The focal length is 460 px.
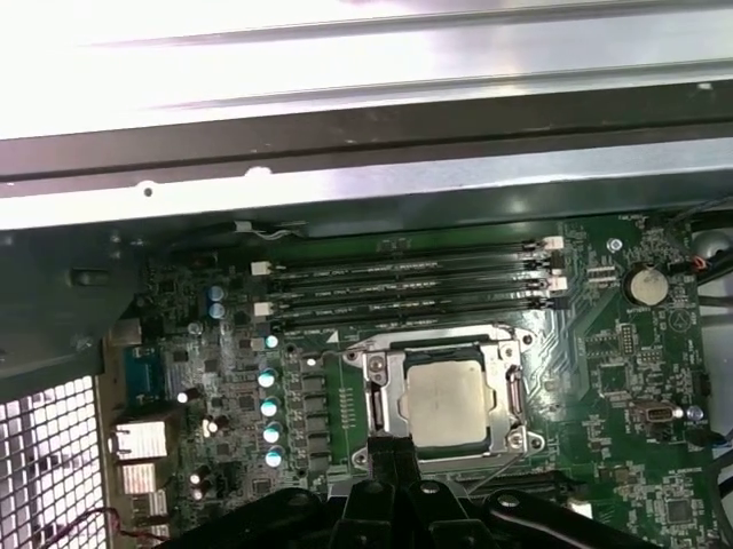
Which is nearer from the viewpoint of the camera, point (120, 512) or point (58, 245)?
point (58, 245)

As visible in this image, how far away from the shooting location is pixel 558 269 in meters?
0.228

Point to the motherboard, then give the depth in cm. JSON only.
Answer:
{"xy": [607, 343], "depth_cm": 24.3}

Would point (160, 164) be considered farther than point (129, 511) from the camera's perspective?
No

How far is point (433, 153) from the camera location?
3.66 inches

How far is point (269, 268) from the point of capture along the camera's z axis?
0.227 metres

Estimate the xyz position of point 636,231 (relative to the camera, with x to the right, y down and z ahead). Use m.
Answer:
(0.147, -0.026, 0.244)

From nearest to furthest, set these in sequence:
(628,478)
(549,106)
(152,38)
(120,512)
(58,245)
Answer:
1. (549,106)
2. (58,245)
3. (120,512)
4. (628,478)
5. (152,38)

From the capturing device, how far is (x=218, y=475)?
0.236 metres

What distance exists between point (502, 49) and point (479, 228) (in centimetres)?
11.6

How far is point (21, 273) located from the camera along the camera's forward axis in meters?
0.127

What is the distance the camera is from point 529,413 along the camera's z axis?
242 mm

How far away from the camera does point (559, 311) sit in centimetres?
24.3

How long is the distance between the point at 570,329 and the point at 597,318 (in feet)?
0.051

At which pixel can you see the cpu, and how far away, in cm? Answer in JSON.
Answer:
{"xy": [444, 399], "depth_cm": 23.3}

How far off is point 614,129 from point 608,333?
18.1 cm

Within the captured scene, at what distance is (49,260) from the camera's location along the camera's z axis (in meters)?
0.138

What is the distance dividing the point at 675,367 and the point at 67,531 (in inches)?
11.71

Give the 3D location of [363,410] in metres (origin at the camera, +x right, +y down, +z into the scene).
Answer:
(0.000, 0.069, 0.241)
